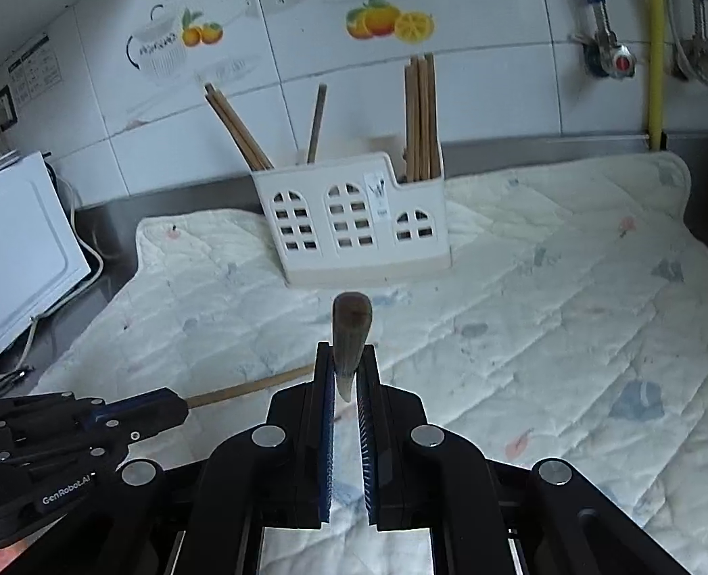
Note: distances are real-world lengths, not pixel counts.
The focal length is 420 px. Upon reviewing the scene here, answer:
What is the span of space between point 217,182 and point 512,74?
0.41 metres

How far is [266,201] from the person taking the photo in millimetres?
423

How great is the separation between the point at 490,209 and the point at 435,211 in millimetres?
96

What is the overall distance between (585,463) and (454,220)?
0.32 m

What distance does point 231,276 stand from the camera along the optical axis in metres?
0.53

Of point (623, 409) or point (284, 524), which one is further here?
point (623, 409)

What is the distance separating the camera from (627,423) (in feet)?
0.74

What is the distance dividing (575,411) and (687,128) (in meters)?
0.39

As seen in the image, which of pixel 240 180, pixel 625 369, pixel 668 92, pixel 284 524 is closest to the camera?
pixel 284 524

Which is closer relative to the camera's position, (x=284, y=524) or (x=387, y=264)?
(x=284, y=524)

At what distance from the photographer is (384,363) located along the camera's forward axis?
34.4 cm

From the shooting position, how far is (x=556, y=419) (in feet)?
0.82

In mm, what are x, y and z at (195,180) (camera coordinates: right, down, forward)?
(-236, -157, 574)

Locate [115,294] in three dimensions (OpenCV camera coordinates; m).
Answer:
(-0.387, 0.019, 0.598)

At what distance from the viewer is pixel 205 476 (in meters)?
0.07

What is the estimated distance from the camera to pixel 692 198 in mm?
380

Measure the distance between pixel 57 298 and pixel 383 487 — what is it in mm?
711

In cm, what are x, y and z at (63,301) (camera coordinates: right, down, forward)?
(-49.8, 3.5, 59.0)

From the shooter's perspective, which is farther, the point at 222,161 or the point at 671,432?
the point at 222,161

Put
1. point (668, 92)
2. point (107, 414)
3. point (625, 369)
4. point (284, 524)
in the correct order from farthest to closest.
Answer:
point (668, 92) → point (625, 369) → point (107, 414) → point (284, 524)

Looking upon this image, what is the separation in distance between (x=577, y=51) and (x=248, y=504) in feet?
1.63

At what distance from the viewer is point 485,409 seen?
0.914 ft

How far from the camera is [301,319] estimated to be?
0.42 meters
